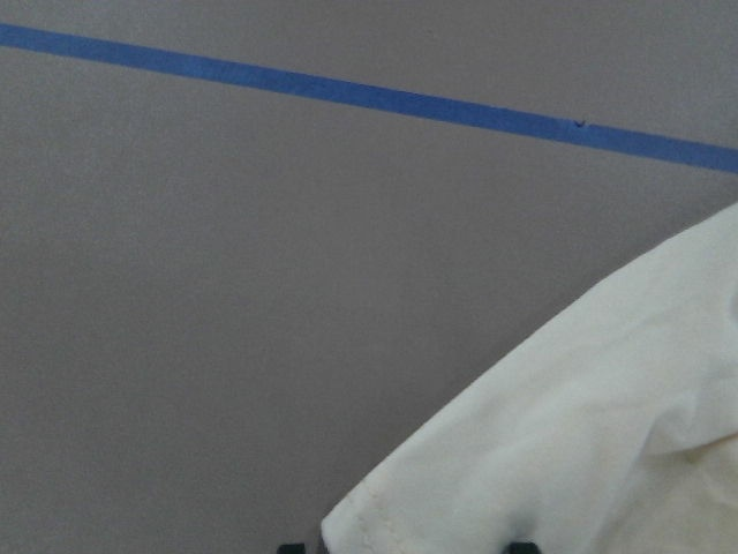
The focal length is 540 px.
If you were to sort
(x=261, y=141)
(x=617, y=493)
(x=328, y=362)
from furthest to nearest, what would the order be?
(x=261, y=141)
(x=328, y=362)
(x=617, y=493)

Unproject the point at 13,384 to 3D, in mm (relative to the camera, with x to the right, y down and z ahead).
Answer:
(-116, 34, 174)

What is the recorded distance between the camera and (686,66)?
208mm

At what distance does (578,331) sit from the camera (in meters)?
0.17

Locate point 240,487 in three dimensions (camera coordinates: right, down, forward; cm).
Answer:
(-4.0, 6.4, 16.5)

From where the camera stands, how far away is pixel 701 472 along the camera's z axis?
155 millimetres

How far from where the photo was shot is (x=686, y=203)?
192 millimetres

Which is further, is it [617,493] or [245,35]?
[245,35]

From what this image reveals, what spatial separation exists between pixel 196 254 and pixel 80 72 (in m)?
0.09

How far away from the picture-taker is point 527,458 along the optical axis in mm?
152

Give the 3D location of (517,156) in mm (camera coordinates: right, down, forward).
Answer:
(54, -45, 197)

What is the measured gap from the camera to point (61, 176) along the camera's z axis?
0.20m

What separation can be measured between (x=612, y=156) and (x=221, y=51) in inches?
6.07

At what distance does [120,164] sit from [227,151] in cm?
3.9

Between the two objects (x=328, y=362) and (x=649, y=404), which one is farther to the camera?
(x=328, y=362)

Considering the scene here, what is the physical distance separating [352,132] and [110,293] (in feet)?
0.34

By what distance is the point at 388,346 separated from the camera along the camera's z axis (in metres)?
0.18

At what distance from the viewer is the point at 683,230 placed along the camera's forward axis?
0.19m

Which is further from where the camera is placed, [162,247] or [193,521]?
[162,247]

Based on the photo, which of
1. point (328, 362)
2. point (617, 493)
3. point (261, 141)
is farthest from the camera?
point (261, 141)

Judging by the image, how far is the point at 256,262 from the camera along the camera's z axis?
0.18 m

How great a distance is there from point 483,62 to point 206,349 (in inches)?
5.85

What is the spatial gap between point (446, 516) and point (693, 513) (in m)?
0.07
